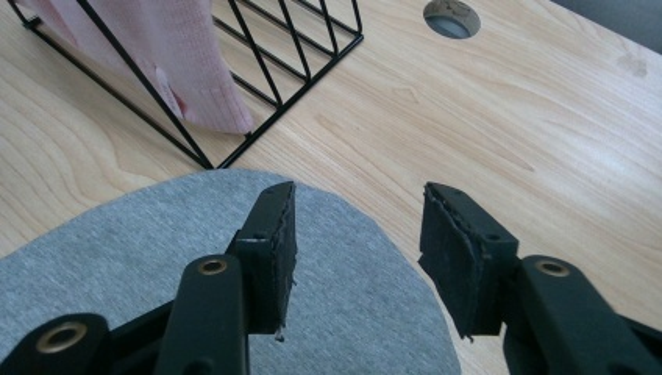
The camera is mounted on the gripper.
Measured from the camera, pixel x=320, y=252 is 191 mm away.
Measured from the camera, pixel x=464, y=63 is 268 mm away.
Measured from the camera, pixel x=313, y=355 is 167 mm away.
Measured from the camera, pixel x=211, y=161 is 213 mm away.
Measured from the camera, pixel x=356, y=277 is 185 mm away.
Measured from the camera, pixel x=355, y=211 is 201 mm away.
